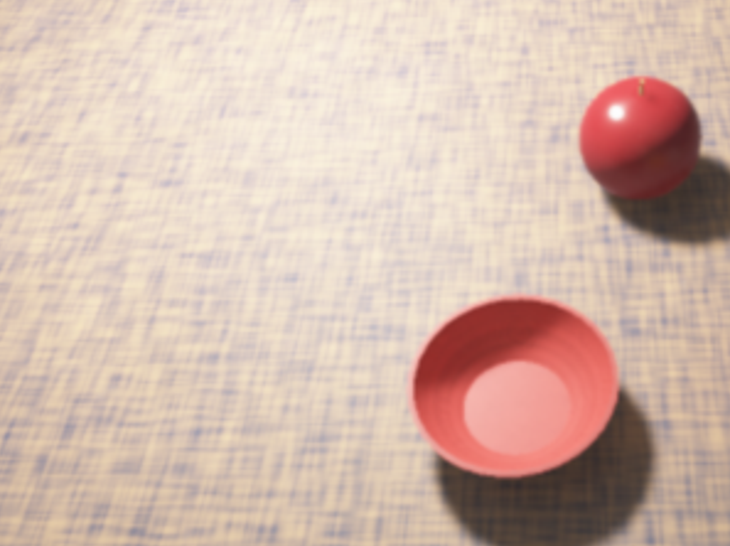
Figure out whether pixel (578, 207) or the bowl seen at (512, 384) is nearer the camera. -> The bowl seen at (512, 384)
Figure out whether pixel (411, 259) or pixel (615, 505) is nearer the camera. -> Pixel (615, 505)
Figure out whether pixel (138, 384) or pixel (716, 522) is nearer the camera. -> Pixel (716, 522)
